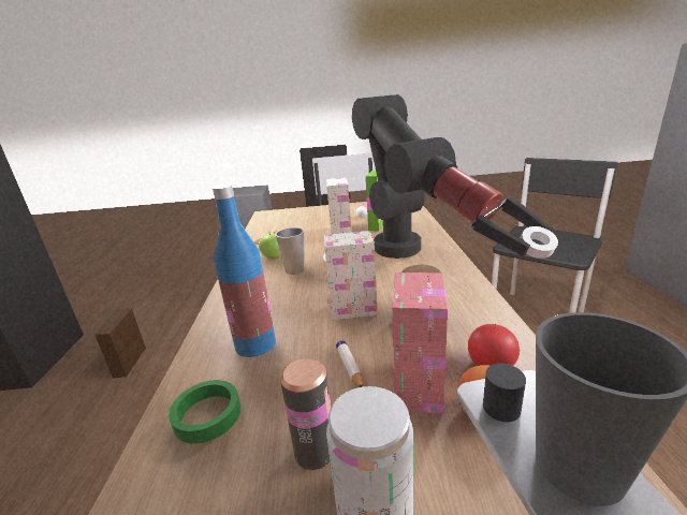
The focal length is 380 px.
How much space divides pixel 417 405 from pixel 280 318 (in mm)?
356

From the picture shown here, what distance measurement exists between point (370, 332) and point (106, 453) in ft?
4.79

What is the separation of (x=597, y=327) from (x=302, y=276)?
74.9 centimetres

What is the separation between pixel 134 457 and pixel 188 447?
0.227ft

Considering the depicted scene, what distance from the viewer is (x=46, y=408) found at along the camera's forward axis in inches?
70.79

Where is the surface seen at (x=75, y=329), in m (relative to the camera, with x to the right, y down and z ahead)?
(-1.622, 0.439, 2.287)

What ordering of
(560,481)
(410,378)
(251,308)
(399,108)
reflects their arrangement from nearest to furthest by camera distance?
(560,481) < (410,378) < (251,308) < (399,108)

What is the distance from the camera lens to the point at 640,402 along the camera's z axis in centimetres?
19.2

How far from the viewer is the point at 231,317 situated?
0.65m

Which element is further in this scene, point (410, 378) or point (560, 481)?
point (410, 378)

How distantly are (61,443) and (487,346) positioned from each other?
1868 millimetres

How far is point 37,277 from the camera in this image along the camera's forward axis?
2032mm

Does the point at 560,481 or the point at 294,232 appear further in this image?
the point at 294,232

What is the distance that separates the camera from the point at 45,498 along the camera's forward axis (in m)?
1.38

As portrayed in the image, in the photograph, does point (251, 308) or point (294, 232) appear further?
point (294, 232)

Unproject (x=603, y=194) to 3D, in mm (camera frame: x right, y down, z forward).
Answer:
(1303, -314, 1890)

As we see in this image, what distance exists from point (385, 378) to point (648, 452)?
0.41m

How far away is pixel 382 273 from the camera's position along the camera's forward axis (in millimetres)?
936

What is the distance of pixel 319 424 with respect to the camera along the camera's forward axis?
43.5cm

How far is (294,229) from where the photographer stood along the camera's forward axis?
3.199 feet

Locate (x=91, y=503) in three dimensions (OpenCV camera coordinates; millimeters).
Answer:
(-897, 878, 1346)

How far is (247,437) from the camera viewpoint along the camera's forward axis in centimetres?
51.8

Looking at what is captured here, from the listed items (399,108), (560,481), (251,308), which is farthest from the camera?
(399,108)
